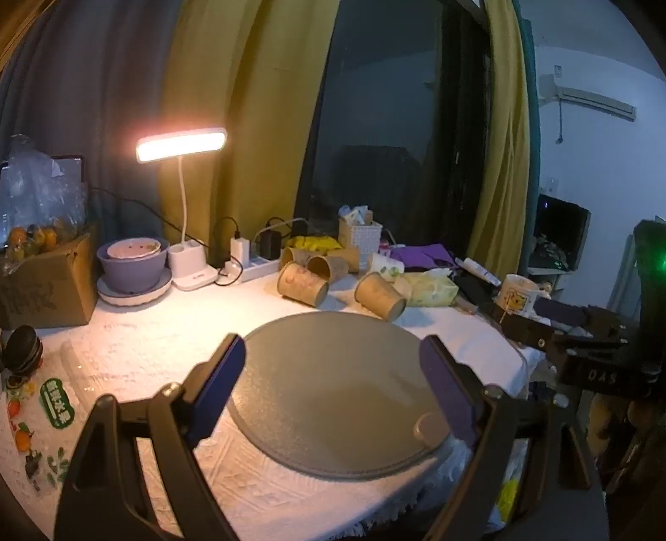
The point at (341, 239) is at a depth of 73.7 centimeters.
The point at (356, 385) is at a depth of 31.0 centimeters.
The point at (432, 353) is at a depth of 10.5 centimeters.
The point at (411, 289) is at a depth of 51.5 centimeters.
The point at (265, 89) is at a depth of 45.7 centimeters.
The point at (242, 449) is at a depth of 20.1 centimeters.
